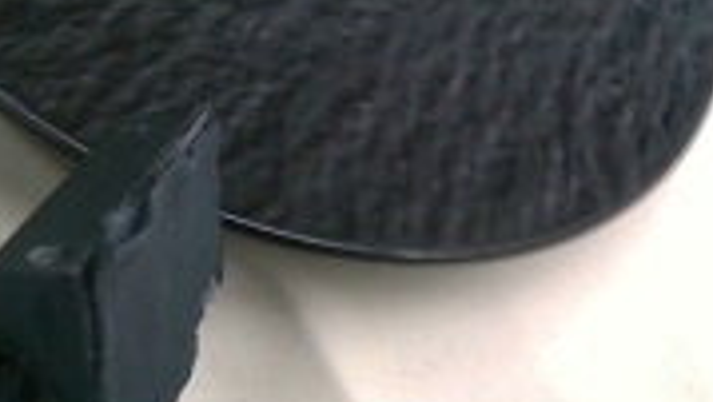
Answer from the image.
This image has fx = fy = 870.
[request] Answer this for the image: pixel <181, 344> closer to the camera than pixel <691, 240>?
A: No
B: Yes
[reply] B: Yes
[request] Next, the distance between pixel <452, 244> and pixel <181, 344>.
A: 11.3cm
B: 6.3cm
C: 20.2cm
D: 3.5cm
[reply] B: 6.3cm
[request] Please tell me whether pixel <356, 228> or pixel <547, 49> is farther from the camera.
A: pixel <547, 49>
B: pixel <356, 228>
[reply] A: pixel <547, 49>
[request] Work out how far pixel <49, 109> is from the camera's viewpoint.
A: 12.7cm
B: 24.5cm
C: 6.5cm
[reply] A: 12.7cm
